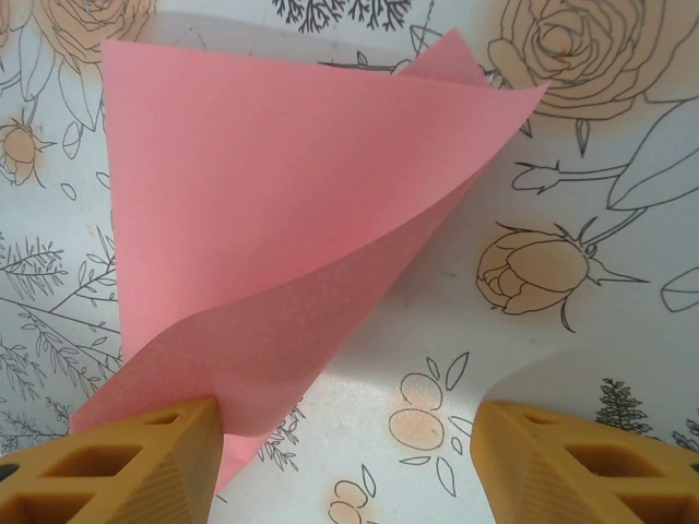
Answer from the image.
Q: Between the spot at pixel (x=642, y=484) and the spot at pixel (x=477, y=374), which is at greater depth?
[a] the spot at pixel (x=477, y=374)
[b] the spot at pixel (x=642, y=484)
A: a
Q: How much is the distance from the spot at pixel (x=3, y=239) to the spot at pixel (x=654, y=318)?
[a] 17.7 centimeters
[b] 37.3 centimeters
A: a
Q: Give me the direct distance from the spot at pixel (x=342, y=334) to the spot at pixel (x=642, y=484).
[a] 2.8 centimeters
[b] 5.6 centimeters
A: b
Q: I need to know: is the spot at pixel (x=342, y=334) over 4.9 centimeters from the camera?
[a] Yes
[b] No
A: a
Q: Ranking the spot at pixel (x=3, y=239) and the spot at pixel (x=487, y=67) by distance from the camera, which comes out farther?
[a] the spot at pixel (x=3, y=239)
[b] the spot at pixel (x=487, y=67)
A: a
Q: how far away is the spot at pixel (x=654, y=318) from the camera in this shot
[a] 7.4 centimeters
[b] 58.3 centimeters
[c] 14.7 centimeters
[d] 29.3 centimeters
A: a
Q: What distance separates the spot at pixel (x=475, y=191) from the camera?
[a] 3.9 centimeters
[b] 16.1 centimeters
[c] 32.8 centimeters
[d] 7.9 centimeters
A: d
